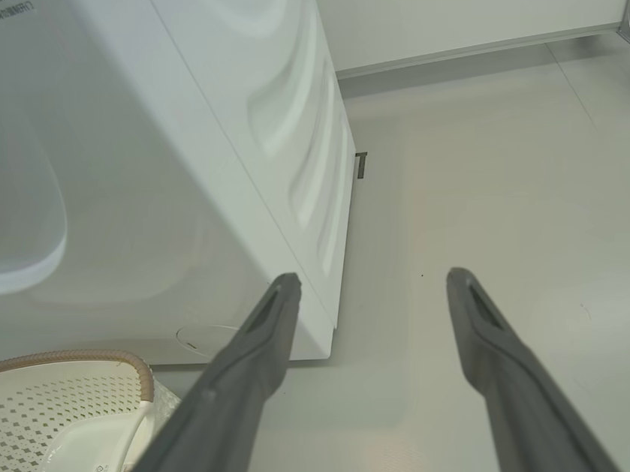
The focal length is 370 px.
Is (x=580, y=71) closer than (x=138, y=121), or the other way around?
(x=138, y=121)

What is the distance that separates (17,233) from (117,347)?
201 millimetres

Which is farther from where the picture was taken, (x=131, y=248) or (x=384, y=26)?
(x=384, y=26)

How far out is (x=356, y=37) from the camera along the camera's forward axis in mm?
782

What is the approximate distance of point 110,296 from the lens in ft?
1.286

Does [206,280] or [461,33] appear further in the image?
[461,33]

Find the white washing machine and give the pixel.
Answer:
(195, 153)

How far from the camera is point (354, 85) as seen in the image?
3.162 feet

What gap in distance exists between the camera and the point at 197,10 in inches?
9.96

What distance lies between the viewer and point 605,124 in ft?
1.984

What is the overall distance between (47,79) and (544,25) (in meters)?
0.868

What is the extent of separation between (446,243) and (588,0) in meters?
0.608

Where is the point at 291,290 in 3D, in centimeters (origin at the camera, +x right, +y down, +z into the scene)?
(-0.6, 1.4, 10.0)

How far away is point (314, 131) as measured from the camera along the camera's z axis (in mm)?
476

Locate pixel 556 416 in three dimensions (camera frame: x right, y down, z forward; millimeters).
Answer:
(44, 34, 63)

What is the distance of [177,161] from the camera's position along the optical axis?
0.238 metres

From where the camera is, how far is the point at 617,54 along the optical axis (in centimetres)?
73.1

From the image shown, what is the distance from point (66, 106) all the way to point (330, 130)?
0.377m
